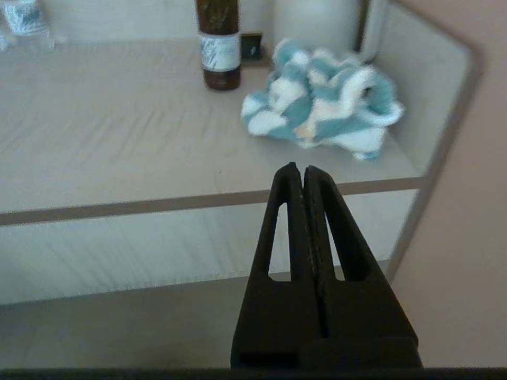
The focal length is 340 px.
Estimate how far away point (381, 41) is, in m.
0.484
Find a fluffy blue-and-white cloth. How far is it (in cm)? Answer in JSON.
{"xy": [327, 103], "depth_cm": 38.0}
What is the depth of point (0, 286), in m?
0.432
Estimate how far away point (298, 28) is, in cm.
50.4
